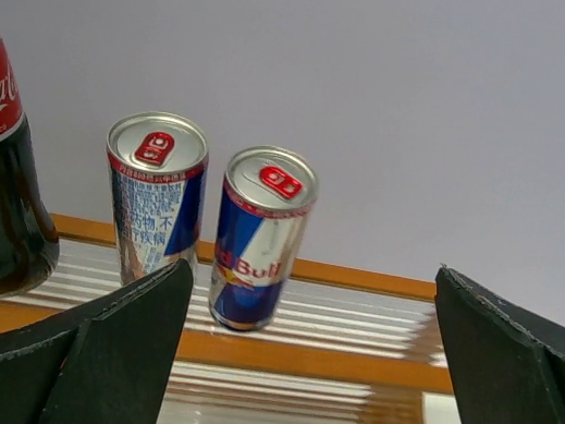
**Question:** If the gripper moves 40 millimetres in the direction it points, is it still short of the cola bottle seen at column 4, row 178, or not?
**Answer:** Yes

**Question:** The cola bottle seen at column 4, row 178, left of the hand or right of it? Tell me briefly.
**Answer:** My answer: left.

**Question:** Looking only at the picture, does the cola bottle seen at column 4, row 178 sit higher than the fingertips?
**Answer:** Yes.

